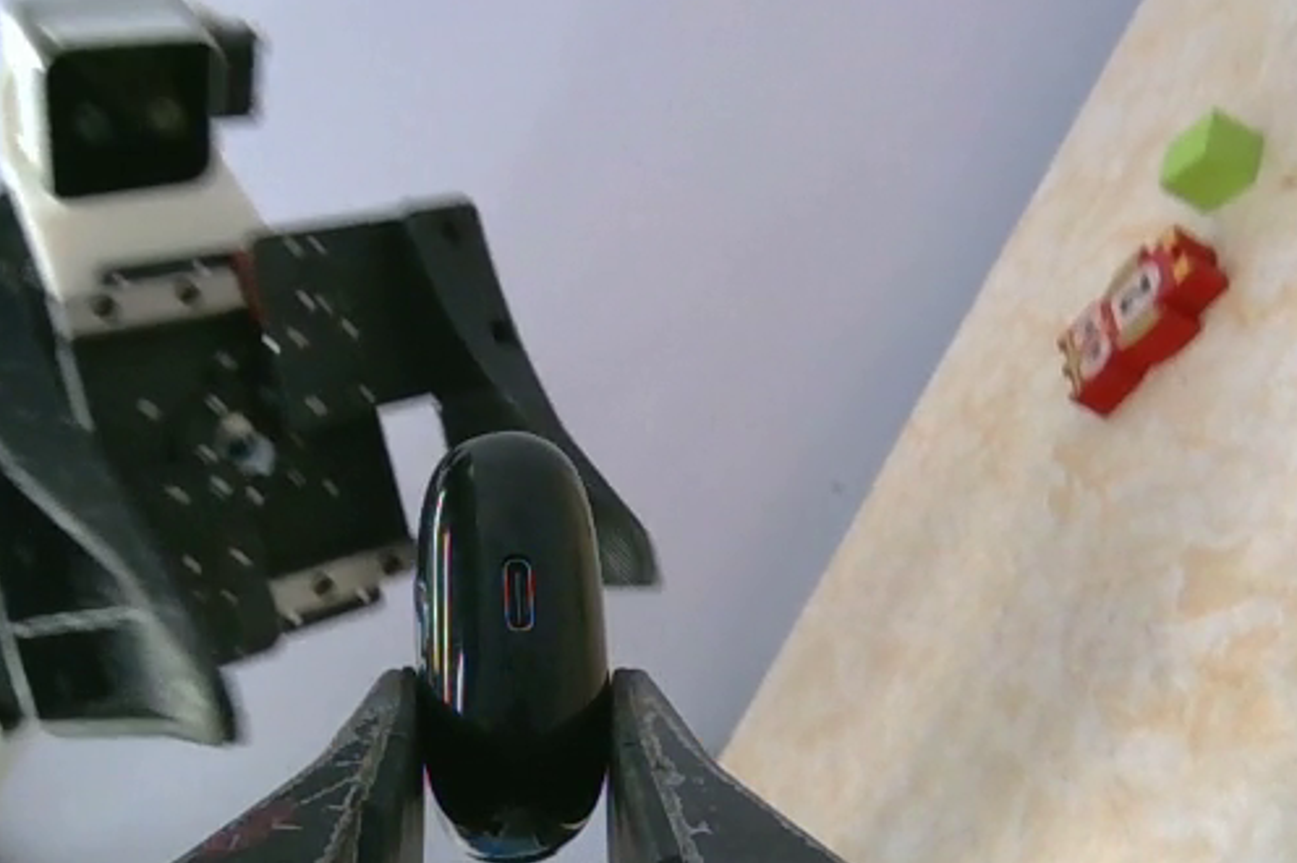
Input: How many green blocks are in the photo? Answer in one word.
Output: One
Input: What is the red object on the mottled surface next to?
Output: The red object is next to a green block.
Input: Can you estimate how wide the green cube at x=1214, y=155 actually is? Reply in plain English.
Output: I'd estimate 34 millimetres.
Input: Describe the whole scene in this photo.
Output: A gripper at the bottom of the view holds a glossy black rounded case with a small port, while another dark robot gripper with a white section shows on the left. On the right, a red object with pale labels and a green block rest on a cream and tan mottled surface. The background is a plain pale bluish-grey.
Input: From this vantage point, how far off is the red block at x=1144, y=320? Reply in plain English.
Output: About 442 millimetres from the camera.
